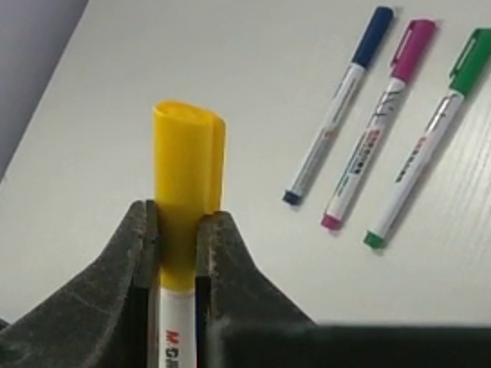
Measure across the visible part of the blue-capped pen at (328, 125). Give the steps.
True size ≈ 14.1 cm
Opposite edges: (290, 204), (387, 8)
Size in the image = √((387 - 290)² + (204 - 8)²) = 219 px
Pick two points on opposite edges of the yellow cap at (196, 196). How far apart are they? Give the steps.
True size ≈ 1.3 cm
Opposite edges: (156, 196), (219, 196)
Size in the image = 219 - 156 = 63 px
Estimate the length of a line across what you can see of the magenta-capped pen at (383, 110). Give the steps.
True size ≈ 14.0 cm
Opposite edges: (328, 228), (425, 21)
Size in the image = √((425 - 328)² + (228 - 21)²) = 229 px
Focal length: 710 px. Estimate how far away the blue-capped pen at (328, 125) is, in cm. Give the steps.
Distance from the camera = focal length · true size / size in the image = 710 · 14.1 / 219 = 45.7 cm
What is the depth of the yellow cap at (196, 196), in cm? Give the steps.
Distance from the camera = focal length · true size / size in the image = 710 · 1.3 / 63 = 14.7 cm
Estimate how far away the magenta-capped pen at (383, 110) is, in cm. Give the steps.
Distance from the camera = focal length · true size / size in the image = 710 · 14.0 / 229 = 43.4 cm
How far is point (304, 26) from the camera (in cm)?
51.8
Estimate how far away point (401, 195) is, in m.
0.40
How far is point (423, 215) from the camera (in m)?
0.39
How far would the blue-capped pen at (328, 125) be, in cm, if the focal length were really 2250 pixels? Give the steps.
Distance from the camera = focal length · true size / size in the image = 2250 · 14.1 / 219 = 144.9 cm
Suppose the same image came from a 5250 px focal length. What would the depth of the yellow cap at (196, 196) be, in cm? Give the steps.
Distance from the camera = focal length · true size / size in the image = 5250 · 1.3 / 63 = 108.3 cm
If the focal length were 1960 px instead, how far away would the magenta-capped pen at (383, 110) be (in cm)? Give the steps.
Distance from the camera = focal length · true size / size in the image = 1960 · 14.0 / 229 = 119.8 cm
